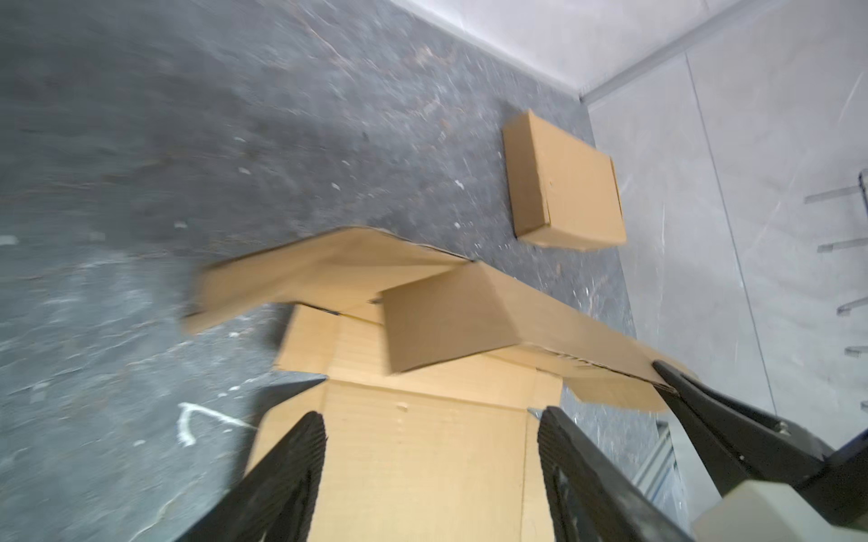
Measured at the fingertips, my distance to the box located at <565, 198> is 42.3 centimeters.
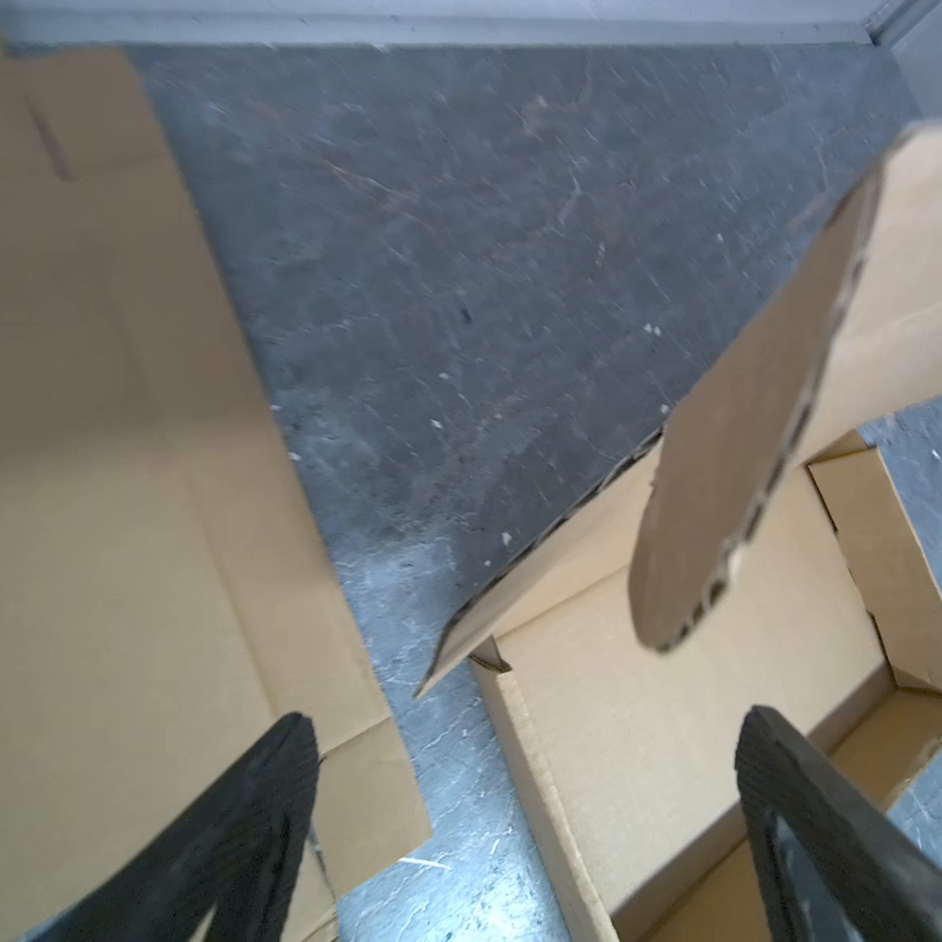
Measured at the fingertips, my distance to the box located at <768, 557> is 30.8 centimeters.
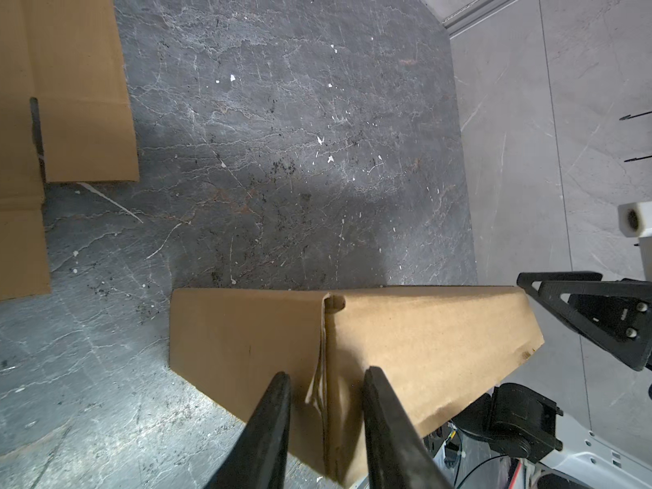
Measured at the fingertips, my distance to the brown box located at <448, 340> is 7.9 centimeters.
